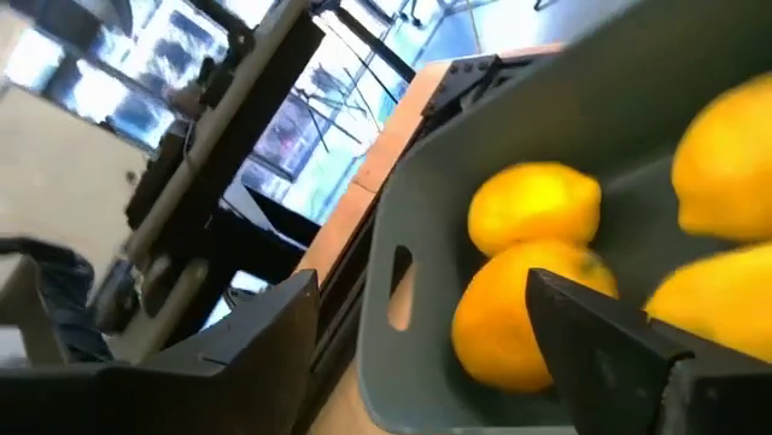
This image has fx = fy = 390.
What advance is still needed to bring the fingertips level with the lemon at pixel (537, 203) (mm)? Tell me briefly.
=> About 79 millimetres along the axis.
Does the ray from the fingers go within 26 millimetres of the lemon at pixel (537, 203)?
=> No
